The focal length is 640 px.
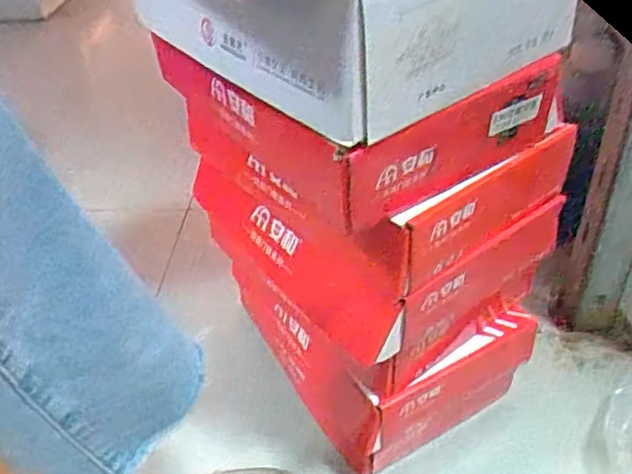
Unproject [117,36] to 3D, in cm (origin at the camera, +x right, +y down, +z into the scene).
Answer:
(-41.9, -42.3, 135.4)

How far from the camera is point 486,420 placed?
0.563m

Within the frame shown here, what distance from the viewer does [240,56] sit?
1.186 ft

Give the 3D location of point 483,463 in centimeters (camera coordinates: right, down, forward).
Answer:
(13.9, 18.8, 53.5)

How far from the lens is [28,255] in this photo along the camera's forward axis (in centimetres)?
30.8

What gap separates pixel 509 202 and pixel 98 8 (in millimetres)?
1156

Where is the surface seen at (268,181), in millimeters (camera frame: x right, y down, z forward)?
(-33, -39, 449)

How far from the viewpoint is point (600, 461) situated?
51.2 cm

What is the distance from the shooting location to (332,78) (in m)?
0.303

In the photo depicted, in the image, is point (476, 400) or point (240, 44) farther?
point (476, 400)

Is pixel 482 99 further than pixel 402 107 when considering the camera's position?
Yes

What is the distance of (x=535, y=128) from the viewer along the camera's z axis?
1.278ft

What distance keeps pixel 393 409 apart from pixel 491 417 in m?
0.137

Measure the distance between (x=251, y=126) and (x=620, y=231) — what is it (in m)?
0.353

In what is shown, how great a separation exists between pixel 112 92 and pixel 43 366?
121.8cm

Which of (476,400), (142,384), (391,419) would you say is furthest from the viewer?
(476,400)

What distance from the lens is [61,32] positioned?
4.697 ft

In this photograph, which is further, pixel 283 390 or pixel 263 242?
pixel 283 390

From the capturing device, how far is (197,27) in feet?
1.277

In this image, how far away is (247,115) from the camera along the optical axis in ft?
1.297

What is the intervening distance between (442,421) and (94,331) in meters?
0.317

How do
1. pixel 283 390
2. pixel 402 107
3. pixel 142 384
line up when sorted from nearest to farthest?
pixel 402 107 → pixel 142 384 → pixel 283 390

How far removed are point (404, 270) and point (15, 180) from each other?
212 millimetres
